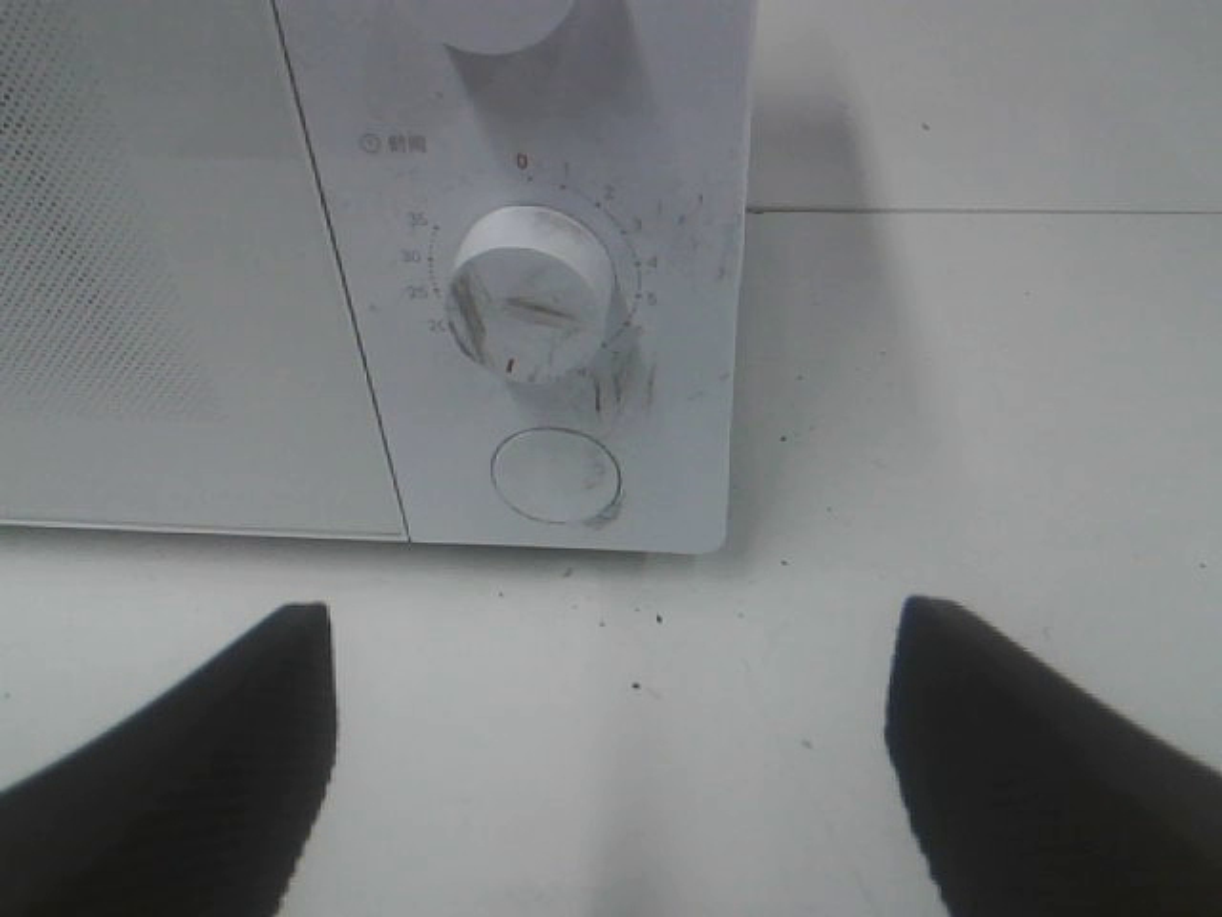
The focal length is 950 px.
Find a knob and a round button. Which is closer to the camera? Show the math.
Knob: at (531, 281), depth ≈ 20.3 cm
Round button: at (558, 476), depth ≈ 26.0 cm
Compare the depths: 20.3 < 26.0
Closer to the camera: knob
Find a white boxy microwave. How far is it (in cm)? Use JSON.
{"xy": [363, 268], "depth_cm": 22.5}
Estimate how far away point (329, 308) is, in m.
0.233
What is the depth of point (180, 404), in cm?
25.8
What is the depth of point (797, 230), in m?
0.469
